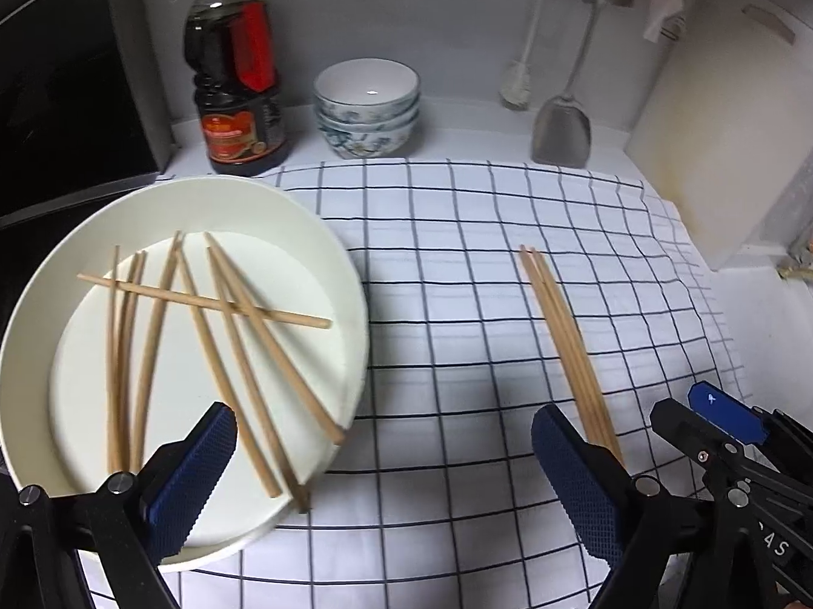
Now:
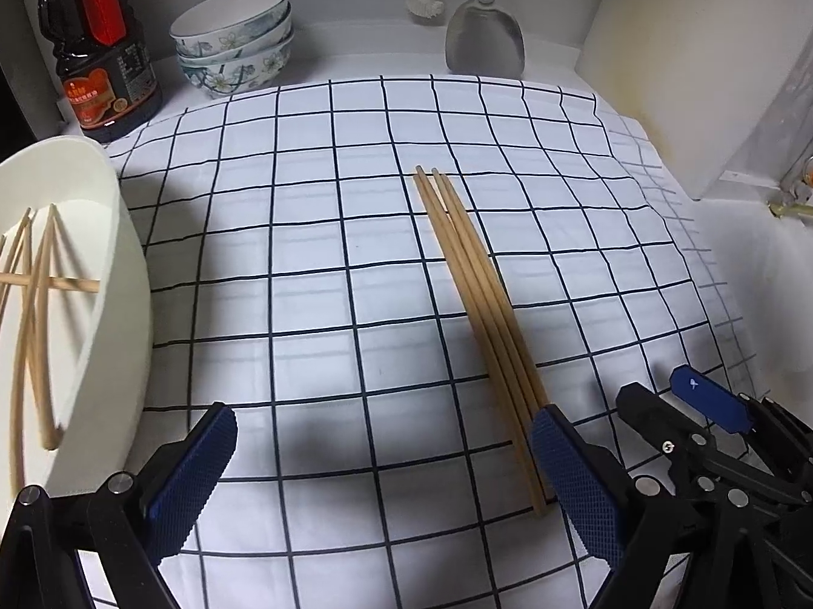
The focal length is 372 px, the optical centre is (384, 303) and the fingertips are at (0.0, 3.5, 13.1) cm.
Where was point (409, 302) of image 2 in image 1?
[524, 348]
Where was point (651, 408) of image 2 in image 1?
[681, 421]
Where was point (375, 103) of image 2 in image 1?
[486, 186]
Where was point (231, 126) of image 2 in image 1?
[371, 189]
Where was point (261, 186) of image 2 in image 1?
[407, 248]
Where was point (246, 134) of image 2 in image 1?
[386, 199]
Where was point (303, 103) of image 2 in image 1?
[430, 178]
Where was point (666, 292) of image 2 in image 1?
[686, 346]
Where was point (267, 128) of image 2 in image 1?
[403, 197]
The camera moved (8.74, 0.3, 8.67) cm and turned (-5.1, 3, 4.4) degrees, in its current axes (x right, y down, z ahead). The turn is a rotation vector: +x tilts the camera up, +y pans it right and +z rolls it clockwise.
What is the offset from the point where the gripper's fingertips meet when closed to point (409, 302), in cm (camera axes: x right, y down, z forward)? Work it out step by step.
Match in image 1: (524, 348)
Lens distortion: too large to triangulate
Estimated depth ≈ 21.4 cm
Right of the camera = (x − centre x) × depth / focal length = (409 − 384) × 21.4 / 372 = 1.4 cm
Down from the camera = (y − centre y) × depth / focal length = (302 − 303) × 21.4 / 372 = -0.1 cm
From the fingertips = (right, down, depth) − fingertips = (1.4, -0.1, 21.4) − (0.0, 3.5, 13.1) = (1.4, -3.6, 8.3) cm
If I closed now, would that point be between the fingertips? no
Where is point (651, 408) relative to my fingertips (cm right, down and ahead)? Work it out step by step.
Match in image 1: (681, 421)
Lens distortion: too large to triangulate
Estimated depth ≈ 12.2 cm
Right of the camera ≈ 11.2 cm
Down from the camera ≈ 4.4 cm
From the fingertips = (right, down, depth) − fingertips = (11.2, 4.4, 12.2) − (0.0, 3.5, 13.1) = (11.2, 0.9, -0.9) cm
If I closed now, would that point be between the fingertips? no
